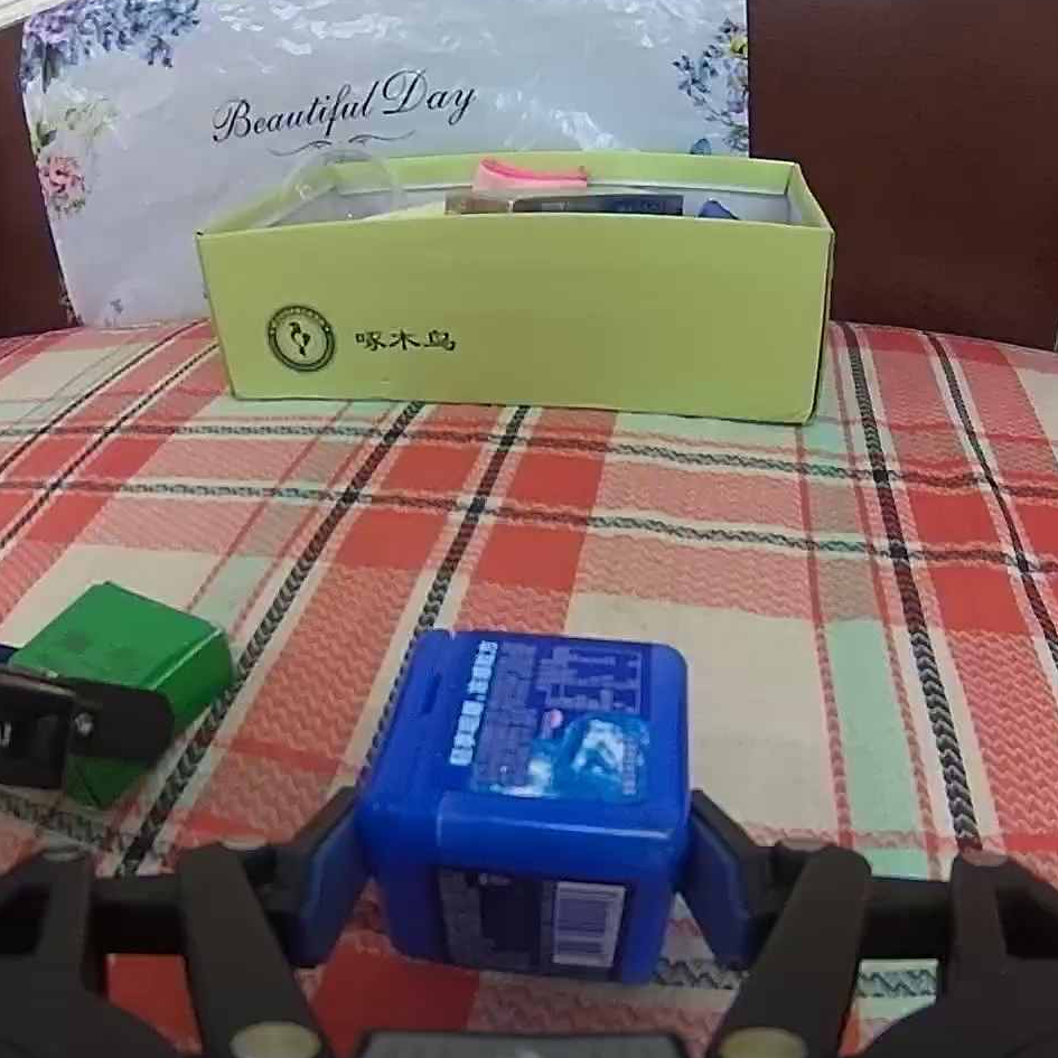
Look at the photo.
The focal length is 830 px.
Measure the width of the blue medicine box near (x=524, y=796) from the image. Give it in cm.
4.9
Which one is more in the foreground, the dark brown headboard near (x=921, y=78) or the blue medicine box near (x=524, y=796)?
blue medicine box
